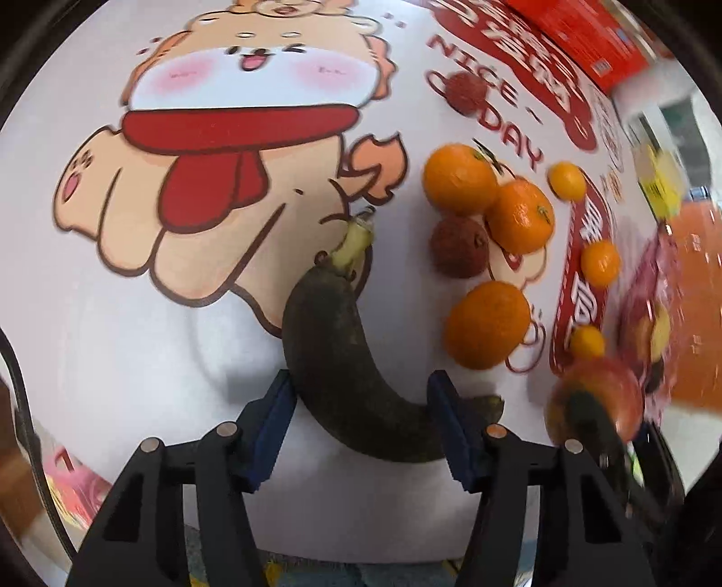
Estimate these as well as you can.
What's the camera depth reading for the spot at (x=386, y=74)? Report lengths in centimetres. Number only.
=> 13.2
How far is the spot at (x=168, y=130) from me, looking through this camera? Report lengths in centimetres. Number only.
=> 10.1
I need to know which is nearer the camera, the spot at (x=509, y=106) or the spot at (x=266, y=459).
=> spot at (x=266, y=459)
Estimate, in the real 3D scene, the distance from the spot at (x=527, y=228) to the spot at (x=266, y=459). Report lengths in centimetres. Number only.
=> 15.6
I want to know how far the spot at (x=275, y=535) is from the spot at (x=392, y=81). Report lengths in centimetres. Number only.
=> 29.4
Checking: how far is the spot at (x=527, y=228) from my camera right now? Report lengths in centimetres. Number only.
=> 12.3
